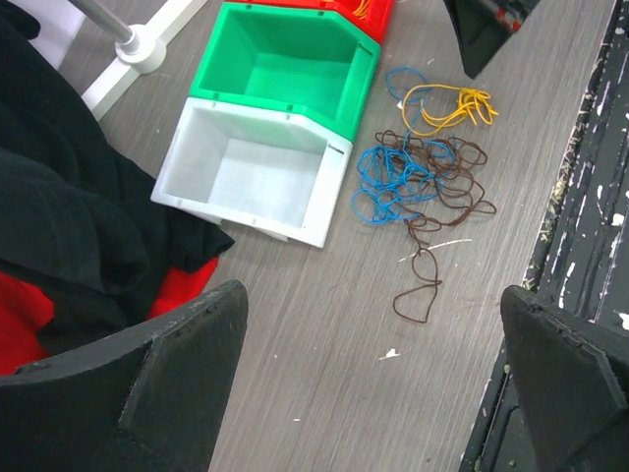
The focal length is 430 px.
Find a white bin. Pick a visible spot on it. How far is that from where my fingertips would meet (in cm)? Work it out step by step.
Where the fingertips would meet: at (371, 289), depth ≈ 14.9 cm
White bin: at (256, 161), depth ≈ 51.3 cm
Ahead = object depth - fingertip depth = 51.3 - 14.9 = 36.4 cm
Right of the fingertips ≈ -14.6 cm
Down from the fingertips ≈ -11.1 cm
Straight-line distance = sqrt(ahead^2 + right^2 + down^2) = sqrt(36.4^2 + (-14.6)^2 + (-11.1)^2) = 40.8 cm
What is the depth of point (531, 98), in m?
0.465
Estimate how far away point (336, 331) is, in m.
0.453
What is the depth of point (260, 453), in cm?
44.2
